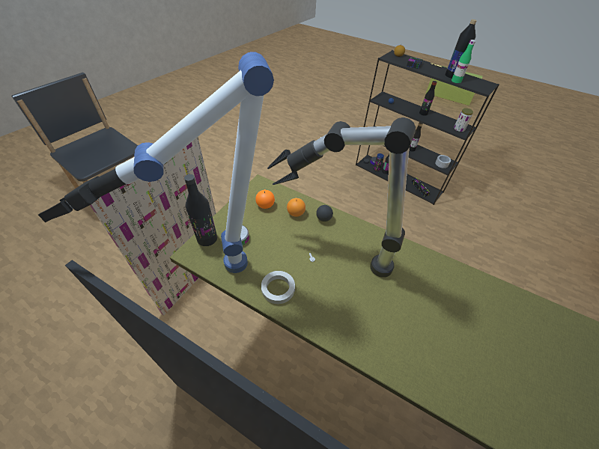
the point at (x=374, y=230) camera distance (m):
1.26
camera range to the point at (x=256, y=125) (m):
0.73
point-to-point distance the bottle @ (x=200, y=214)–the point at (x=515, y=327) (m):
1.08
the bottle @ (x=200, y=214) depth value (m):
1.06
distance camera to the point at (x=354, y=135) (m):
0.83
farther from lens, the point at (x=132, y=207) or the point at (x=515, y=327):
point at (x=132, y=207)
